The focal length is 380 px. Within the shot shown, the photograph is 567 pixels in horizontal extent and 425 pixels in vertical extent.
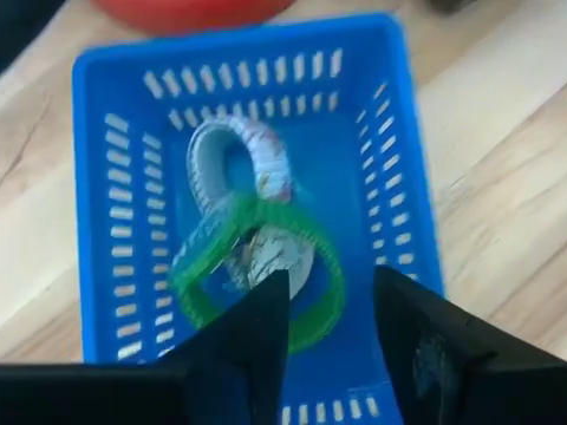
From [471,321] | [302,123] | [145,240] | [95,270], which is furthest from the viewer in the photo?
[302,123]

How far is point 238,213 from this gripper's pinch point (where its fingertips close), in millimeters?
41

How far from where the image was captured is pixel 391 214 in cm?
14.1

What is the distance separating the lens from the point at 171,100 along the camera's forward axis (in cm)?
15.7

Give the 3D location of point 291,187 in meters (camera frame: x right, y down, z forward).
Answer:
(0.003, -0.010, 0.151)

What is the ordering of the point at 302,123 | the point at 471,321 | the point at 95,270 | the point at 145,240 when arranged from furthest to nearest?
the point at 302,123
the point at 145,240
the point at 95,270
the point at 471,321

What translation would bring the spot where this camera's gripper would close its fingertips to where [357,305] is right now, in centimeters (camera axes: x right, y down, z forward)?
(1.8, 2.1, 6.0)

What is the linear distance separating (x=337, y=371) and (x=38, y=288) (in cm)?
14.3

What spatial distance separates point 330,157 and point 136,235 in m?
0.091

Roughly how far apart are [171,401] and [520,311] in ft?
0.585

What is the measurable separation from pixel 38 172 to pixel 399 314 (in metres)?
0.185

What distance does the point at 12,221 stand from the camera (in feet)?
0.616

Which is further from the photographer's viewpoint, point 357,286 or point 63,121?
point 63,121

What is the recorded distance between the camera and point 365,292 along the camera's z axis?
0.170m

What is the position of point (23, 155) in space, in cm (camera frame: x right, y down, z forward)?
(-12.7, -2.8, 19.2)

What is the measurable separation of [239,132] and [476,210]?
114 millimetres

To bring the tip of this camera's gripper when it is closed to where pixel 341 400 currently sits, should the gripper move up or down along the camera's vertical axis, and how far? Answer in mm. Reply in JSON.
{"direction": "down", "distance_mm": 60}

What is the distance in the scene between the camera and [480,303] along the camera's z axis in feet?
0.553

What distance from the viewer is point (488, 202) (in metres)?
0.174

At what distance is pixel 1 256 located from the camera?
0.186 metres

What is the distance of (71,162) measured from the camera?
0.190 metres

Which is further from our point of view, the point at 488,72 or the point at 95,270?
the point at 488,72

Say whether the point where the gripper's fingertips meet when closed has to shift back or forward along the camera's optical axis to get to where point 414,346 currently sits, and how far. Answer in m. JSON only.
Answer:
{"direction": "back", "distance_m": 0.033}

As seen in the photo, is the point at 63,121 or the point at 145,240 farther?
the point at 63,121

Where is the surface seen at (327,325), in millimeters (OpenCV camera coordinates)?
(17, 42, 142)

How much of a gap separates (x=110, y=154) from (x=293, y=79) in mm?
75

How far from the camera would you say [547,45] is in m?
0.182
